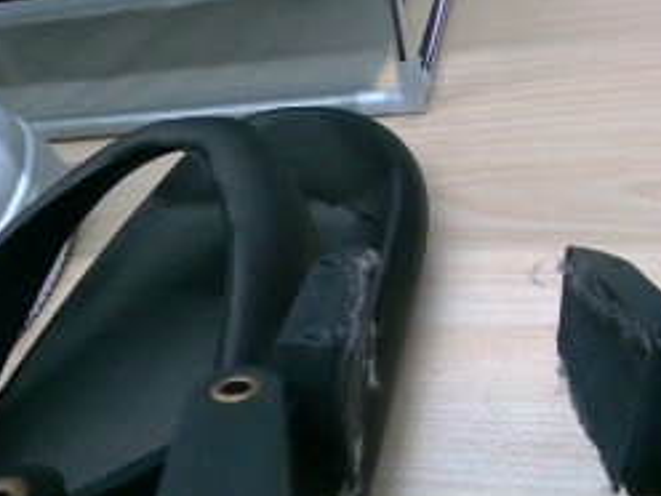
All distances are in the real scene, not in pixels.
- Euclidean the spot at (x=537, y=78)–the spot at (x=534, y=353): 16.9 cm
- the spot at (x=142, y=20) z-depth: 48.1 cm
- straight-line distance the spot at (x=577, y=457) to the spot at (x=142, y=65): 36.3 cm
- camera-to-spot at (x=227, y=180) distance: 15.6 cm
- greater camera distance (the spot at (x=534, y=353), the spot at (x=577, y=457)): The spot at (x=534, y=353)
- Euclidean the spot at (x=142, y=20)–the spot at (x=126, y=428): 40.1 cm
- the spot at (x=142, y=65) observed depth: 40.0 cm
